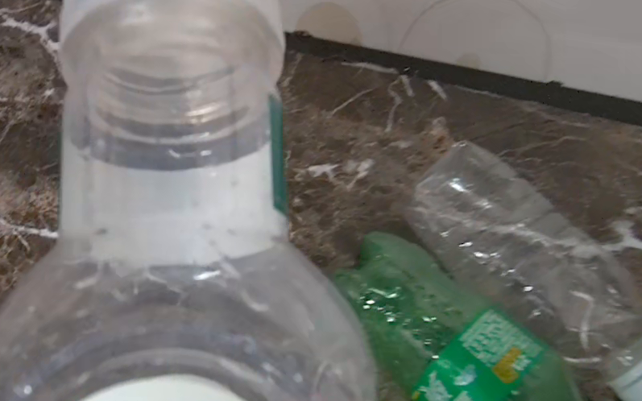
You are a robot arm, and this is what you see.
<question>Which lies at the greater depth: the spot at pixel 476,47 or the spot at pixel 474,307?</question>
<answer>spot at pixel 476,47</answer>
<question>camera to the spot at pixel 472,239 longer than camera to the spot at pixel 538,163? (Y/N)</question>
<answer>N</answer>
<question>At what distance from the camera does the spot at pixel 457,184 appear? Give it in m. Number only.</question>
<answer>0.340</answer>
<question>need distance the spot at pixel 538,163 to the spot at pixel 474,307
Give it in m. Number only.</question>
<answer>0.149</answer>
<question>What's the distance to the spot at pixel 497,10 from the camera position? Give it in m. Number only.</question>
<answer>0.447</answer>
<question>The spot at pixel 502,150 is how far from the camera? Give it in m. Number only.</question>
<answer>0.410</answer>
